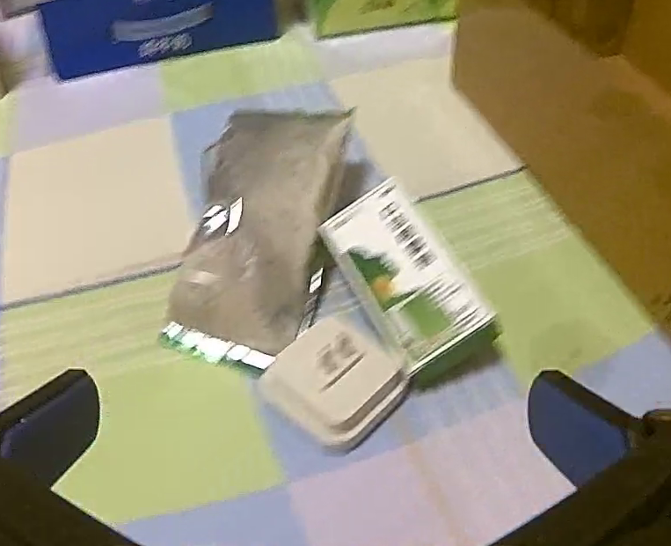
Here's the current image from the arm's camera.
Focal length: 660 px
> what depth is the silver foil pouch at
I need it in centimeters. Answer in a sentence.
The depth is 39 centimeters.
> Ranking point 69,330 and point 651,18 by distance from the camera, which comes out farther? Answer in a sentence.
My answer is point 651,18.
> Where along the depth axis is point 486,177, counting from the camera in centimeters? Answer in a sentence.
That's 50 centimeters.
